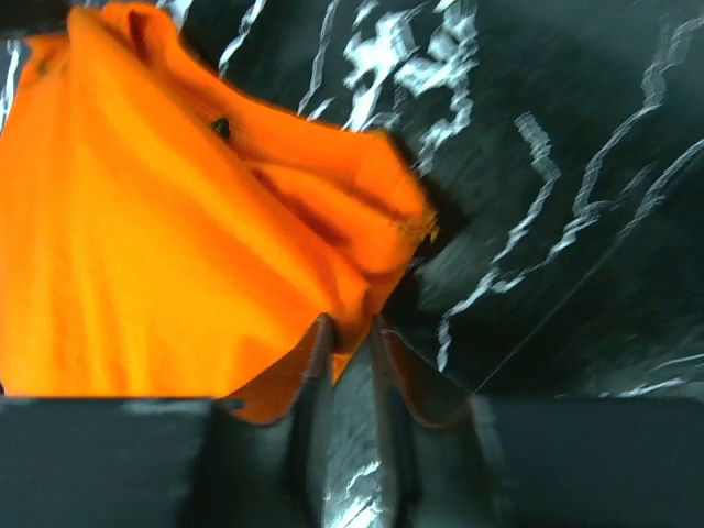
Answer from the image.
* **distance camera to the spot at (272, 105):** 6.6 inches
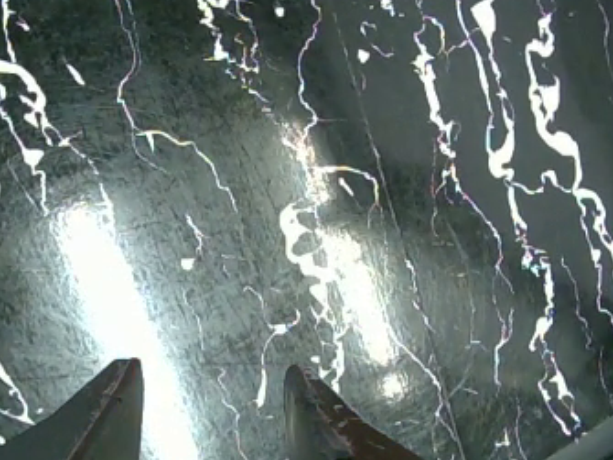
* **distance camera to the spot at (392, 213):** 14.8 inches
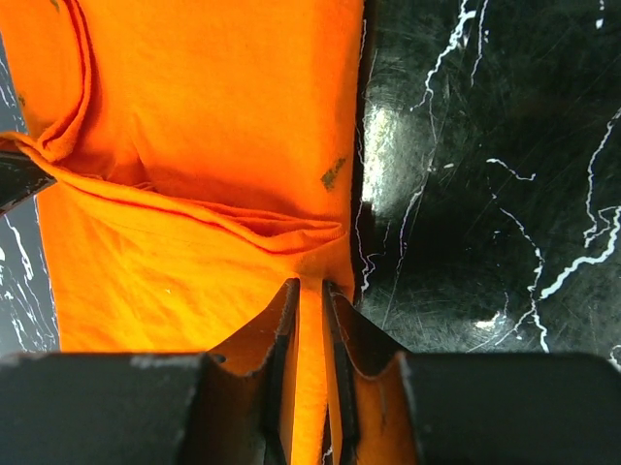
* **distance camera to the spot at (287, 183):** 5.7 inches
